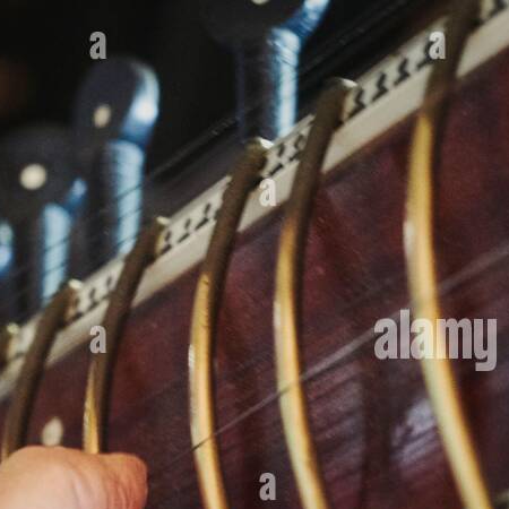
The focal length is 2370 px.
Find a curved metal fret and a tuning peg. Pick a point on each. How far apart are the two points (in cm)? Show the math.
Curved metal fret: pixel (299, 402), depth ≈ 36.1 cm
Tuning peg: pixel (114, 149), depth ≈ 45.1 cm
Offset in the image plane ≈ 5.7 cm
Depth offset = 45.1 − 36.1 = 9.0 cm
Total distance = √(offset in the image plane² + depth offset²) = √(5.7² + 9.0²) = 10.7 cm
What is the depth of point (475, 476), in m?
0.338
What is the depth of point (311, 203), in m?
0.370
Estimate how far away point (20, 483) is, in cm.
38.9
